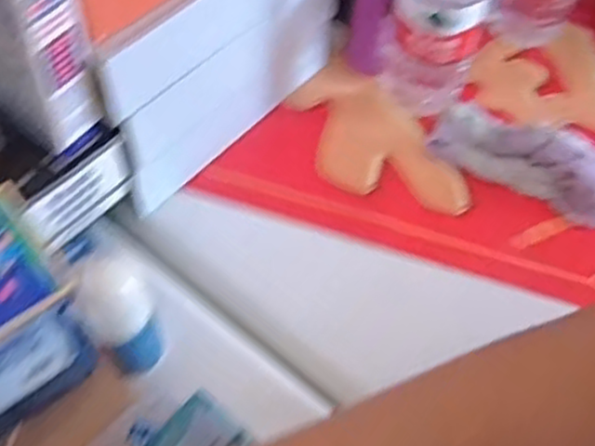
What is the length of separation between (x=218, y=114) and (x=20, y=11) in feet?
0.635

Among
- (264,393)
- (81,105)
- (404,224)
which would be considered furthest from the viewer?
(404,224)

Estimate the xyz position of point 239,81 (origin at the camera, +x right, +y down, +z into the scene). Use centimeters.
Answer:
(-4.0, -10.0, 51.2)

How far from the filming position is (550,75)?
0.601 m

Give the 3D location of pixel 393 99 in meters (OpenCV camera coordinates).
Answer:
(0.077, -0.099, 0.579)

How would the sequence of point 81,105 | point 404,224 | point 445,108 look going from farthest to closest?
point 445,108 > point 404,224 > point 81,105

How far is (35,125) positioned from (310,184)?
199 millimetres

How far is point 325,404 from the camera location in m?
0.456

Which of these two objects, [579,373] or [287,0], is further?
[287,0]

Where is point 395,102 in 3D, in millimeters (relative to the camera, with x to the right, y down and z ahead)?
(78, -96, 577)

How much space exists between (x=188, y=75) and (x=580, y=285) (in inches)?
11.87

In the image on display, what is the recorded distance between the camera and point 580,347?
1.098 ft

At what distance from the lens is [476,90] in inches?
23.22

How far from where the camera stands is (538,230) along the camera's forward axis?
512 millimetres

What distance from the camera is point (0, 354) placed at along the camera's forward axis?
1.209 feet

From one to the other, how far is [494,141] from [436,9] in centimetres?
11.6

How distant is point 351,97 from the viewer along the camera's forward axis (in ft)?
1.900

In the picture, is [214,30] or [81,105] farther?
[214,30]

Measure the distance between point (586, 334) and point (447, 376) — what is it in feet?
0.218

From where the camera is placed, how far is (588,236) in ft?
1.681

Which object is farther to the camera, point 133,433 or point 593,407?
point 133,433

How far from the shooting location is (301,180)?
1.768ft

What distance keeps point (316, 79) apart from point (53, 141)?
242 mm
